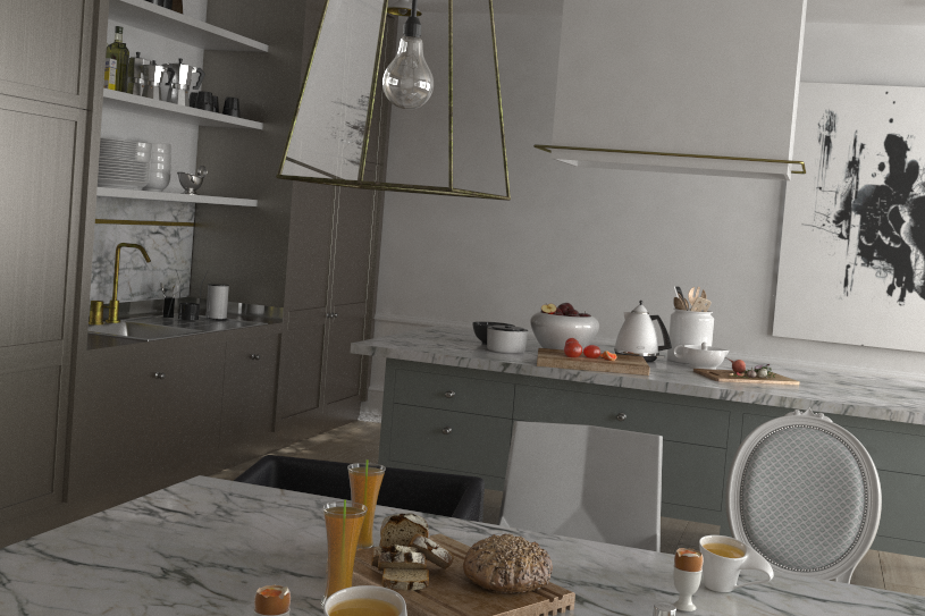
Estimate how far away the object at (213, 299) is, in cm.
466.3
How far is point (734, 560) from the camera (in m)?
1.824
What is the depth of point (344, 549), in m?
1.587
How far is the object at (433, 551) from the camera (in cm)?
174.1
